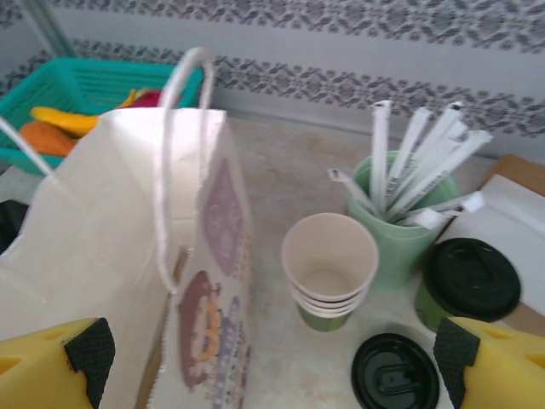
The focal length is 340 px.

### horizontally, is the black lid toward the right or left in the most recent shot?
right

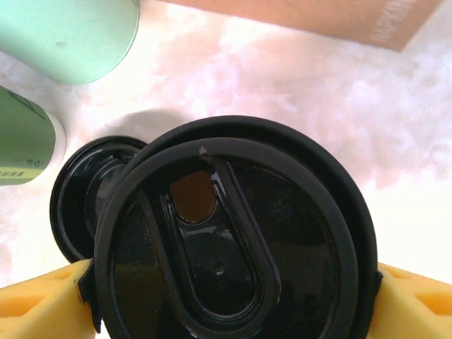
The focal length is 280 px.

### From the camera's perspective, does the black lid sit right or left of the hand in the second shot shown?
left

